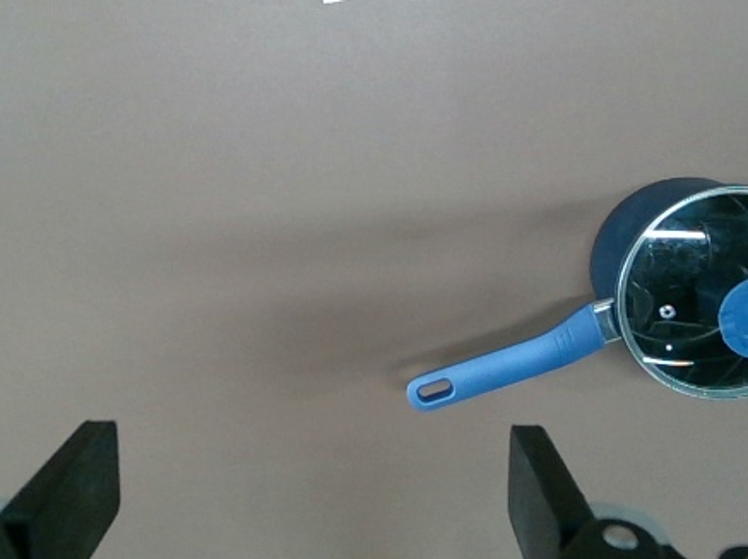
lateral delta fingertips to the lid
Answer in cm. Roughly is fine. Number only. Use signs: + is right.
27
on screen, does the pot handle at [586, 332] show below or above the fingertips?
above
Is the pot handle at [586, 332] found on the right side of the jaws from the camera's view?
yes
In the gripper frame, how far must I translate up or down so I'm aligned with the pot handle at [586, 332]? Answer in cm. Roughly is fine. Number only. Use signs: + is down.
8
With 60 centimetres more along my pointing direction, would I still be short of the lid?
no
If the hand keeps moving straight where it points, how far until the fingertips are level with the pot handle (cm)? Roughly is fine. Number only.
35
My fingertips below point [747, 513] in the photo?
no
